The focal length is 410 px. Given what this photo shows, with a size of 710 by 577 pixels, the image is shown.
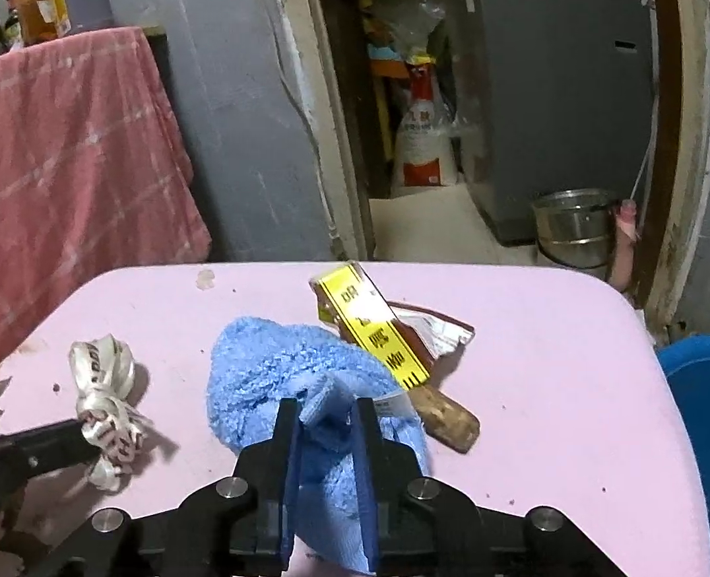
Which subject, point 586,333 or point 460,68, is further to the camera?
point 460,68

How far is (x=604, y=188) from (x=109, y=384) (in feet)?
3.883

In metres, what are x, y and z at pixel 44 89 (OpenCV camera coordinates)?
(-0.332, -0.225, 0.306)

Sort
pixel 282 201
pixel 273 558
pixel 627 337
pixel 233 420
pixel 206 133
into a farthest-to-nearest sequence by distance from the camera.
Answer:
pixel 282 201 > pixel 206 133 > pixel 627 337 > pixel 233 420 > pixel 273 558

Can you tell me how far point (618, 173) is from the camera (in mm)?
923

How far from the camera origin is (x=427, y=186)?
155.7cm

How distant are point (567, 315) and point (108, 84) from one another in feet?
1.820

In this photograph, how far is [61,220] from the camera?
34.7 cm

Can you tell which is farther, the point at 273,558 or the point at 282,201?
the point at 282,201

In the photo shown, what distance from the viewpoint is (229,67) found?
0.571m

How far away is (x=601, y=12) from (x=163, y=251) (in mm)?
1114

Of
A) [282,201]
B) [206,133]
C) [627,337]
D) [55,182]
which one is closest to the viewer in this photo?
[627,337]

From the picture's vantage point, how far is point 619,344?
0.589 ft

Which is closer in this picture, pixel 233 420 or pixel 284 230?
pixel 233 420

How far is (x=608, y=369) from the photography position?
6.65 inches

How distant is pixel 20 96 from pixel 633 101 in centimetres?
124.9

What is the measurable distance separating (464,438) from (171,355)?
17.3 cm

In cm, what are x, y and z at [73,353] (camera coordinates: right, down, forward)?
(-15.3, 3.5, 18.1)

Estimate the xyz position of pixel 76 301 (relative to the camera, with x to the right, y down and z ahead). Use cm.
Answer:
(-24.7, 0.9, 29.9)

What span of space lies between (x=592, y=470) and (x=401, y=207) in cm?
137.2

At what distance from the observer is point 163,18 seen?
513mm

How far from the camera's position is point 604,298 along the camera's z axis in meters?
0.210

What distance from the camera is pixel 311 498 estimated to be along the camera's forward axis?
11.1cm
